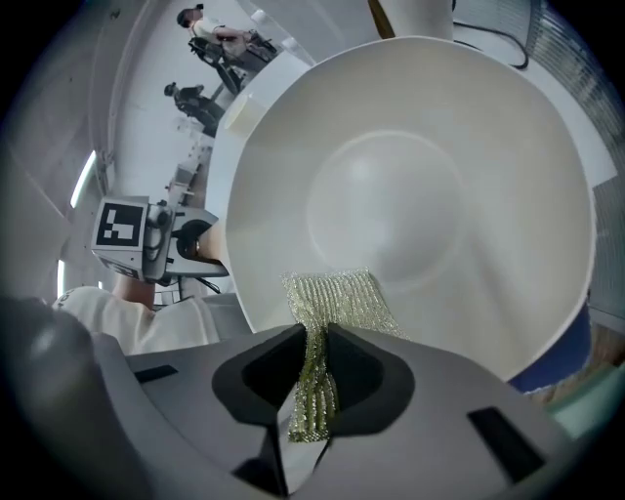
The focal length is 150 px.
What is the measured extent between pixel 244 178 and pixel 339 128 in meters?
0.146

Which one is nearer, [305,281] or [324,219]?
[305,281]

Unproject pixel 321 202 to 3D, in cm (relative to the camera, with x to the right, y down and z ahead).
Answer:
(0.6, -6.5, 19.9)

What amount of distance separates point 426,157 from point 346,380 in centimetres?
21.1

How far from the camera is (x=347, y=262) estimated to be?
0.176 m

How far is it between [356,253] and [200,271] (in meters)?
0.214

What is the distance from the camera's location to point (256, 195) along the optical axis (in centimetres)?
18.9

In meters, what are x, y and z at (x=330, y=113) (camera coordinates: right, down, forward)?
(0.017, -0.182, 0.157)

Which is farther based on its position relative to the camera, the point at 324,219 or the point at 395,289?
the point at 324,219

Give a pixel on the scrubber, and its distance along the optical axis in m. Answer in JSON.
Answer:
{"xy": [339, 296], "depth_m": 0.121}

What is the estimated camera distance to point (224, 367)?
1.78 inches

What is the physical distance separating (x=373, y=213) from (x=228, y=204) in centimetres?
18.1

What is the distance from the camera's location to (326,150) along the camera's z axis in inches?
7.41

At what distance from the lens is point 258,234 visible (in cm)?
19.1

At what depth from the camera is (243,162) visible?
17.1cm

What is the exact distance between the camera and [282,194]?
0.663ft

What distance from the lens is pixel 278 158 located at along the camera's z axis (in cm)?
18.8
